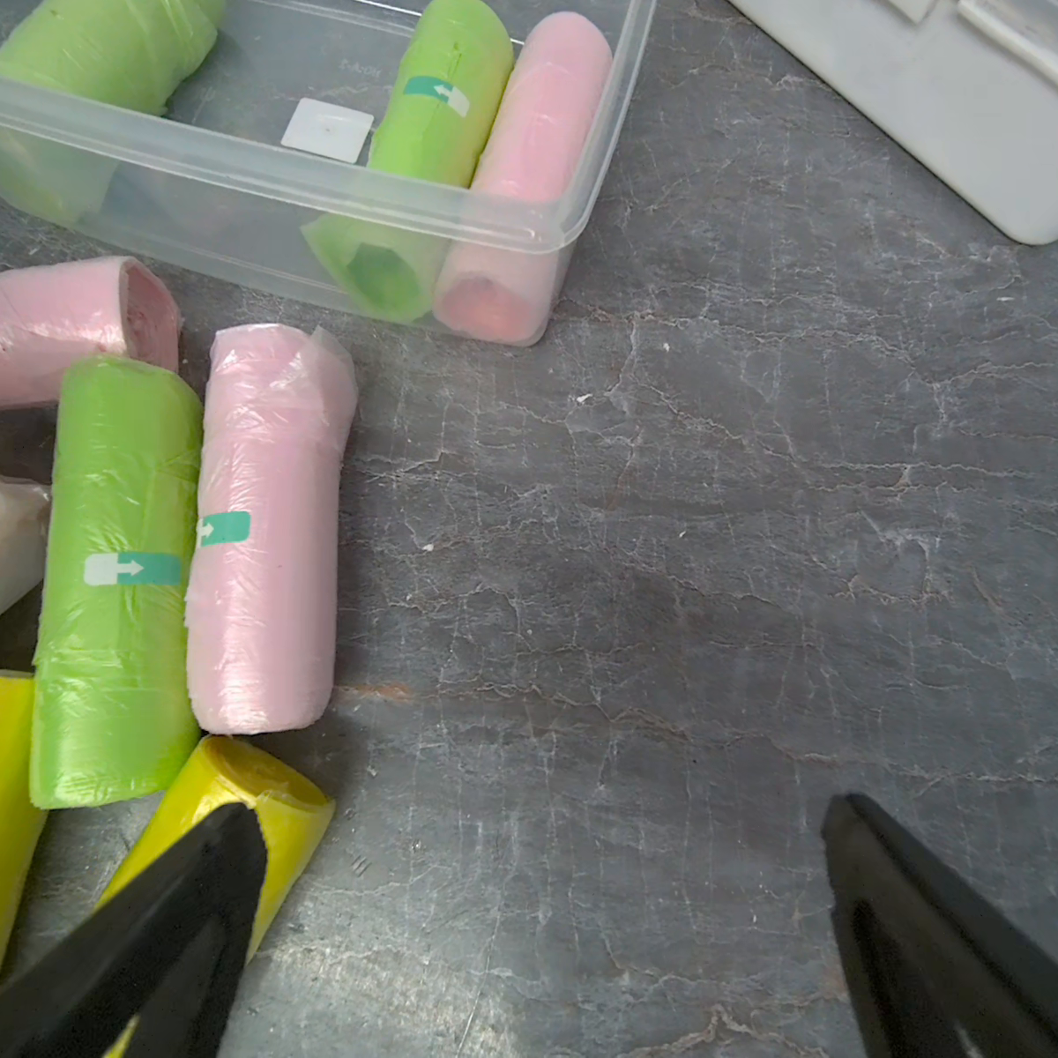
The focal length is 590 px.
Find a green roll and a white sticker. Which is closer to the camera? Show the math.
Green roll: at (112, 707), depth: about 19.3 cm
White sticker: at (330, 130), depth: about 31.0 cm
Compare the depths: 19.3 < 31.0
Closer to the camera: green roll
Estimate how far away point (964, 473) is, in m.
0.27
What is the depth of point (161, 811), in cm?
18.7
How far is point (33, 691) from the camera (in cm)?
19.4
